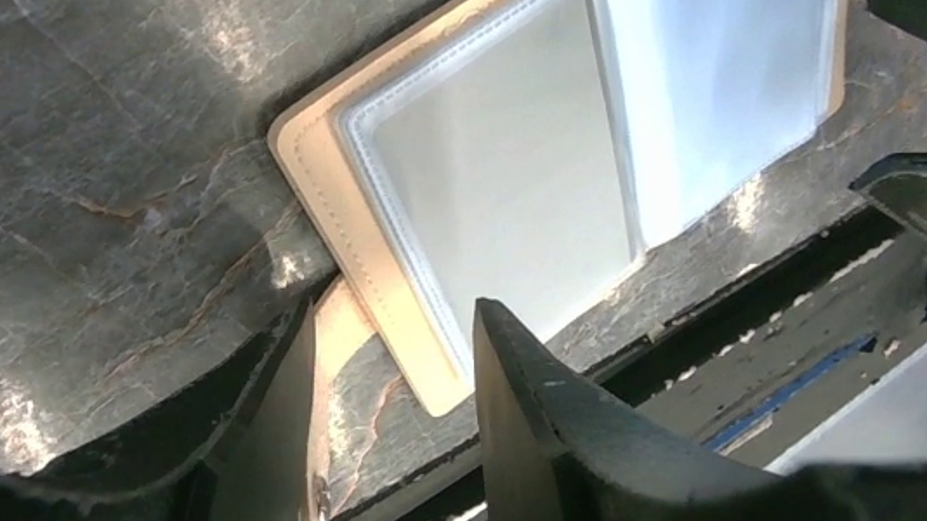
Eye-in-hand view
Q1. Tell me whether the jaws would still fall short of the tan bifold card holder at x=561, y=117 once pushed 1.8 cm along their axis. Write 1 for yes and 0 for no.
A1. 1

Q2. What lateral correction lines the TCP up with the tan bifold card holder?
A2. Right 3.6 cm

